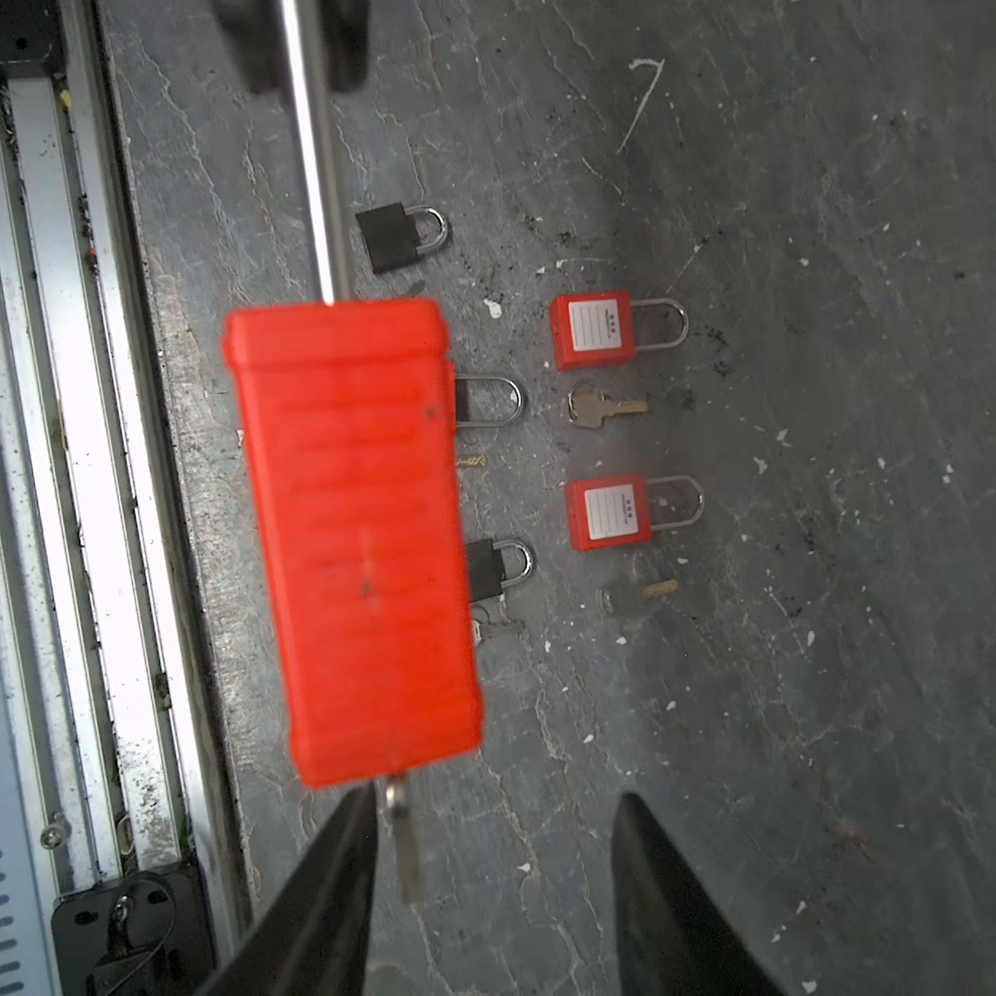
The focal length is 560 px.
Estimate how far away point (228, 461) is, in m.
0.318
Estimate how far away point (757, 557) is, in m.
0.367
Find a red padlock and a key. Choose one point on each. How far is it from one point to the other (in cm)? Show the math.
Red padlock: pixel (593, 319), depth ≈ 33.3 cm
Key: pixel (593, 406), depth ≈ 35.1 cm
Difference in the image plane ≈ 4.5 cm
Depth difference = 35.1 - 33.3 = 1.8 cm
Total distance = √(difference in the image plane² + depth difference²) = √(4.5² + 1.8²) = 4.8 cm
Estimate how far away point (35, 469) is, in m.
0.302
